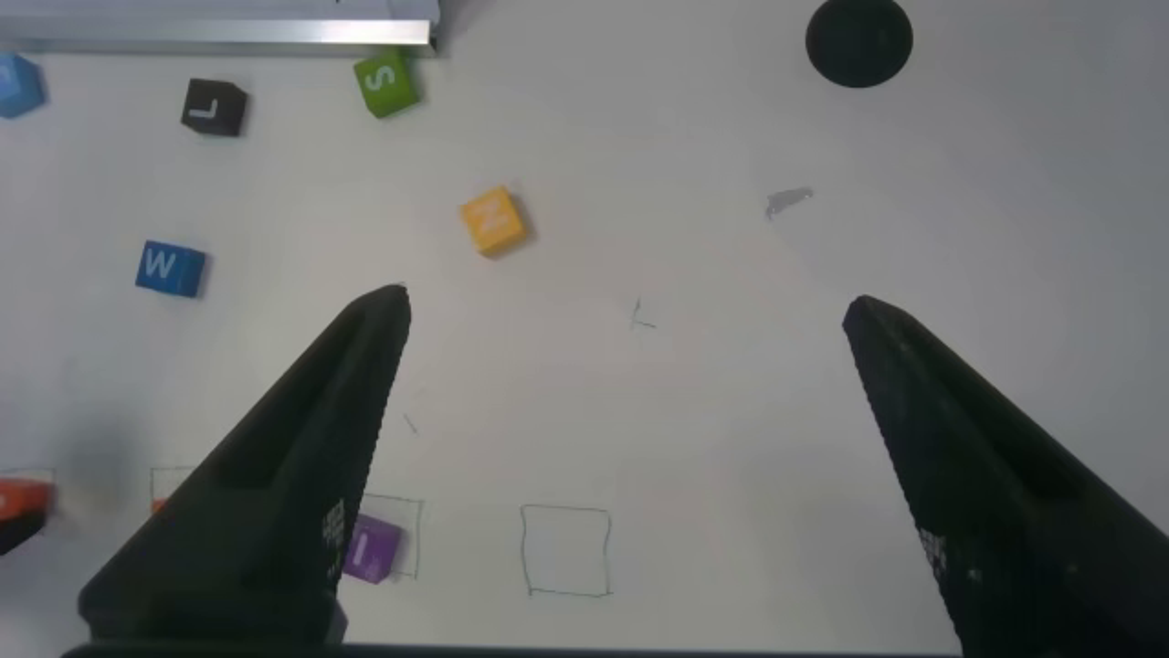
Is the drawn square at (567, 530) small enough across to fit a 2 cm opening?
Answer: no
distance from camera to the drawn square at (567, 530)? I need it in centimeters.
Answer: about 33.2 cm
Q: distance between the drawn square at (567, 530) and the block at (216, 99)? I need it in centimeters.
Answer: about 33.5 cm
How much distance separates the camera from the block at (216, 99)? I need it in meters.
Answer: about 0.361 m
